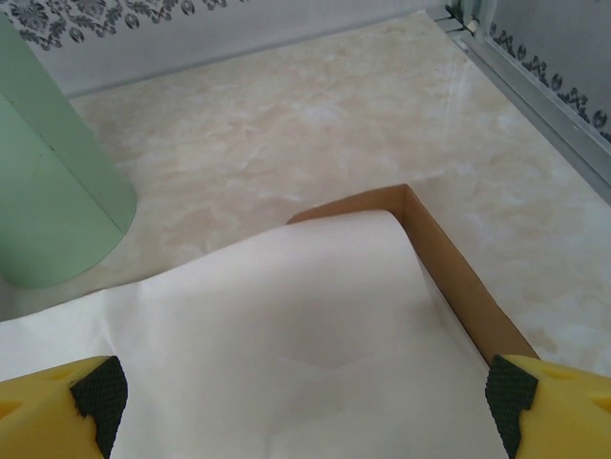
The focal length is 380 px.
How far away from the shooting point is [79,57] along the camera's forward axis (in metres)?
0.40

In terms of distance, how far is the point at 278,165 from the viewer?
0.28 m

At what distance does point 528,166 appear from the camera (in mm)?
247

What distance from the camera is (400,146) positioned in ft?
0.90

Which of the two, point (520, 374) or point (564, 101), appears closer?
point (520, 374)

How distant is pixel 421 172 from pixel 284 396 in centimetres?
17.0

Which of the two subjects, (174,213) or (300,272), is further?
(174,213)

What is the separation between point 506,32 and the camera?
1.280 feet

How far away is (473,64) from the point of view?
325 mm

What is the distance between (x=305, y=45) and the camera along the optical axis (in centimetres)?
38.6

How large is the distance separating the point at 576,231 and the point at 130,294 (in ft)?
0.79

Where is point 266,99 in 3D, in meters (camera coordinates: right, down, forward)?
(-0.035, -0.120, 0.337)

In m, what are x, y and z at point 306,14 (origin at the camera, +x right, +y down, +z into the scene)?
(0.001, -0.243, 0.415)

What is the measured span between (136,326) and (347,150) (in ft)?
0.62

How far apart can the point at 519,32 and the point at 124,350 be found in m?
0.44

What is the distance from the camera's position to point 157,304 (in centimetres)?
17.0

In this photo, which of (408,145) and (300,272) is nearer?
(300,272)

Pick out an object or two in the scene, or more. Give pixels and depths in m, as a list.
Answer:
- white paper sheet (287,326): 0.171 m
